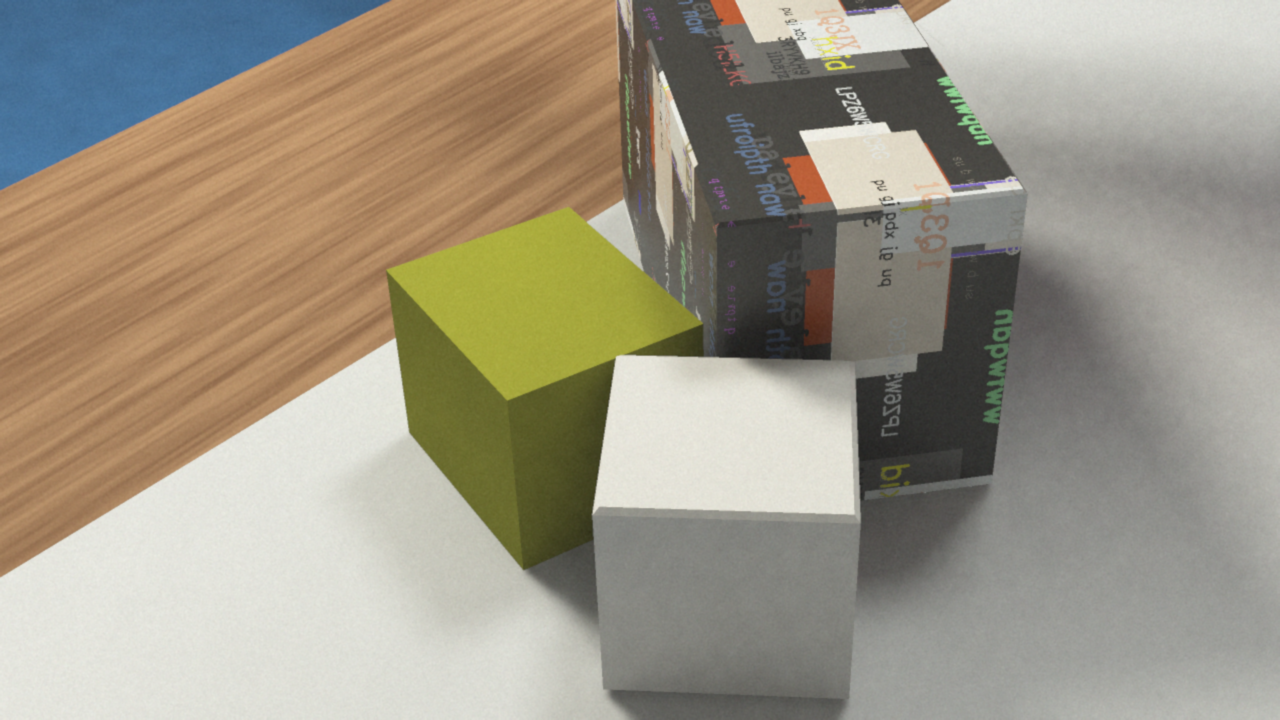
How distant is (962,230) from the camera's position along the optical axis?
0.34 metres

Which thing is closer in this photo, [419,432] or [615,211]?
[419,432]

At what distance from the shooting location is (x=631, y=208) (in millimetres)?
465

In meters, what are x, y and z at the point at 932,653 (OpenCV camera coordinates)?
(0.059, 0.059, 0.342)

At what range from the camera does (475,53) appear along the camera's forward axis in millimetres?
567

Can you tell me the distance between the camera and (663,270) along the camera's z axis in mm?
414

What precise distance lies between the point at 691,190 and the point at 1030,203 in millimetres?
157

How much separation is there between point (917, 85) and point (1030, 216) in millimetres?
112

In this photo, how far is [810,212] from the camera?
33.2 cm

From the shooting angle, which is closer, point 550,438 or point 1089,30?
point 550,438

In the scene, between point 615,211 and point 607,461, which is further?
point 615,211

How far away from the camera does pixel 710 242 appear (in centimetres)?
33.9

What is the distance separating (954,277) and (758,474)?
0.213 feet

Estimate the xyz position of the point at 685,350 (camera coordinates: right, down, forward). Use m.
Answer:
(0.010, -0.002, 0.357)

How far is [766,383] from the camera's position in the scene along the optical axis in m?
0.34

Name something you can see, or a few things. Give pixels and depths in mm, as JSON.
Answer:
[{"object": "box", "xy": [829, 213], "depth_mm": 332}]

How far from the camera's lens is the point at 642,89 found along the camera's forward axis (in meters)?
0.41

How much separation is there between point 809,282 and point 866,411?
0.123 feet
